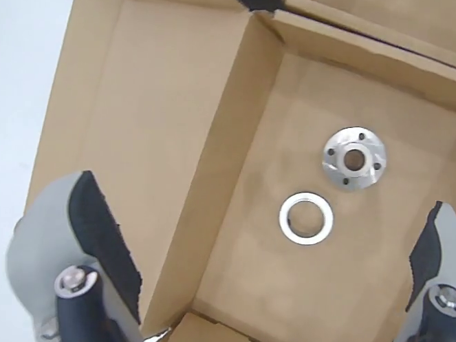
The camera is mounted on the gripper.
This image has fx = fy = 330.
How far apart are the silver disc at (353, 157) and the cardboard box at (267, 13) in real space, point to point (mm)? about 140 mm
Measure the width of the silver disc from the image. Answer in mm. about 56 mm
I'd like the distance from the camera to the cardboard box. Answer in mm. about 241 mm
